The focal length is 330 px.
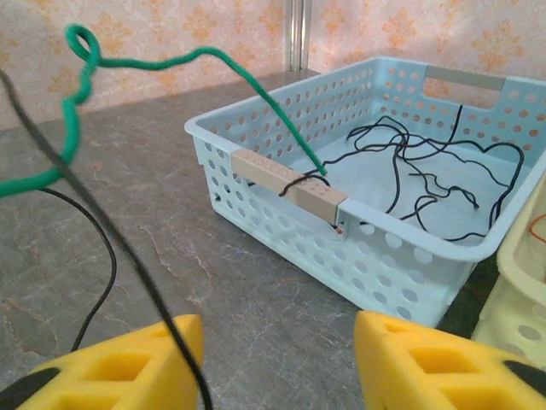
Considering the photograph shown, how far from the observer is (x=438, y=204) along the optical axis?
0.958 feet

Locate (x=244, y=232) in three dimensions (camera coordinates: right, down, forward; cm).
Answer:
(-2.6, 2.5, 27.2)

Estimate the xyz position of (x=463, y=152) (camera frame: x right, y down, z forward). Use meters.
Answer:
(0.208, -0.055, 0.368)

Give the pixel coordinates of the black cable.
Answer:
[107, 236]

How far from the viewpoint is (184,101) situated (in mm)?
518

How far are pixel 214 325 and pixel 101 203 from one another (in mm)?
176

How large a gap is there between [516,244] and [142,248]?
0.779ft

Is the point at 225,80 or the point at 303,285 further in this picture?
the point at 225,80

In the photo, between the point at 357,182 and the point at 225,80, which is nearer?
the point at 357,182

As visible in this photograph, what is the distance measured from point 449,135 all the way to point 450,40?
0.140m

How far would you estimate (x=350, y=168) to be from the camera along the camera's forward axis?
34.5 cm

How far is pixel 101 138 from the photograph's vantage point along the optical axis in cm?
41.4

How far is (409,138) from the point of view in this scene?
39.7 centimetres

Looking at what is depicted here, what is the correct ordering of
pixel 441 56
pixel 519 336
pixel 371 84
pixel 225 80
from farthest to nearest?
pixel 225 80 > pixel 441 56 > pixel 371 84 > pixel 519 336

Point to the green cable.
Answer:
(205, 51)

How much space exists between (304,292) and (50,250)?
19.8 centimetres

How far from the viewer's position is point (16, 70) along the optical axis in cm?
44.0

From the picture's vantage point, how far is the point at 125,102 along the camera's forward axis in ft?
1.760

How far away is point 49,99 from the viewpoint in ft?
1.562
